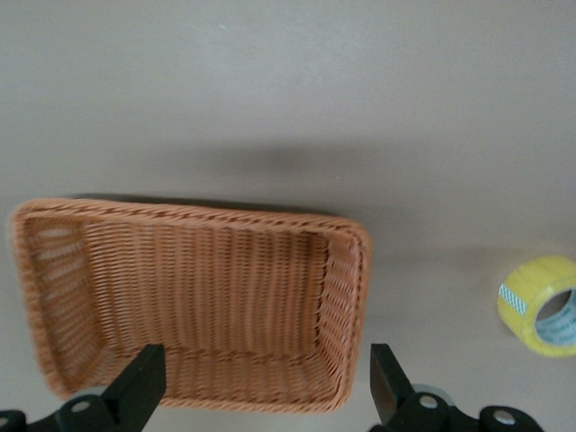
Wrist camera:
From this vantage point, how far off is the tape @ (540, 306)?
Answer:
approx. 38.6cm
If you stretched a string from the tape @ (540, 306) straight to the spot at pixel (336, 159), how long would it be?
Answer:
approx. 28.2cm
distance camera the spot at pixel (402, 135)
Answer:
approx. 36.0cm
What's the depth of the spot at pixel (470, 14) in this frame?
Answer:
approx. 32.3cm
